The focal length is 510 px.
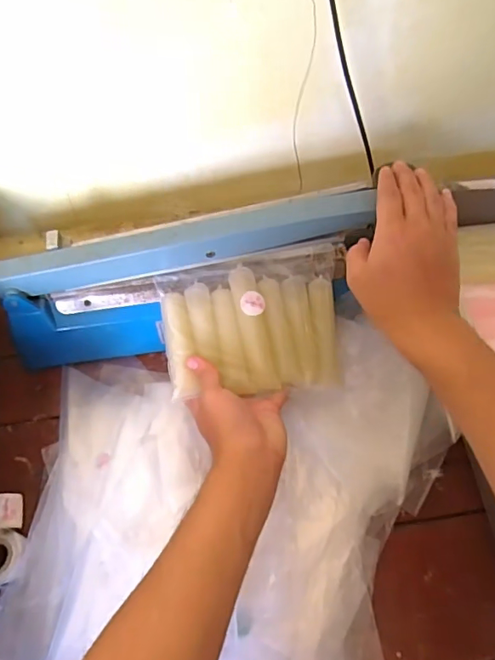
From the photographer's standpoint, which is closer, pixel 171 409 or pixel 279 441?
pixel 279 441

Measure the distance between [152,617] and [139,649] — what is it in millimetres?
19

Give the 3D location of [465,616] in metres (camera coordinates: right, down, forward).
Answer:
(0.190, 0.249, 0.440)

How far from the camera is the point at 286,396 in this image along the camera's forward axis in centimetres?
49.6

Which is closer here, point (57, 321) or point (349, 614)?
point (349, 614)

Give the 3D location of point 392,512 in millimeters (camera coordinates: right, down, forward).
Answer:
(136, 171, 474)

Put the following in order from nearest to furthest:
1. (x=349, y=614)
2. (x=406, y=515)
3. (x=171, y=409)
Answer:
1. (x=349, y=614)
2. (x=406, y=515)
3. (x=171, y=409)

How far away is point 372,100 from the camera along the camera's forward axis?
0.535m

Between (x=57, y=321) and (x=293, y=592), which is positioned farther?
(x=57, y=321)

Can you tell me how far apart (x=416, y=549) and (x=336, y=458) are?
0.106m

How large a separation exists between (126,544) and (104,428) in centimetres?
12.2

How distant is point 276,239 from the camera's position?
0.502m

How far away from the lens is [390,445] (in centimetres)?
50.4

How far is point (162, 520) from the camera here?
1.505ft

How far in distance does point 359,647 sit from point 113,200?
51.1 centimetres

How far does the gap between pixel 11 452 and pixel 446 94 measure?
1.931 ft

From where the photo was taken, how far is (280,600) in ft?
1.414

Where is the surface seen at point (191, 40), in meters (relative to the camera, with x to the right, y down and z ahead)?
(-0.120, -0.622, 1.087)

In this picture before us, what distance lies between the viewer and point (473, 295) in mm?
496

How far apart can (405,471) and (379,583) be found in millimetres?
102

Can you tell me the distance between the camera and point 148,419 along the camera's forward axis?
517mm

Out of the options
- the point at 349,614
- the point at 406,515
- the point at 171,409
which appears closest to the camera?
the point at 349,614

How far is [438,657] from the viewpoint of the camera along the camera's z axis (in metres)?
0.426
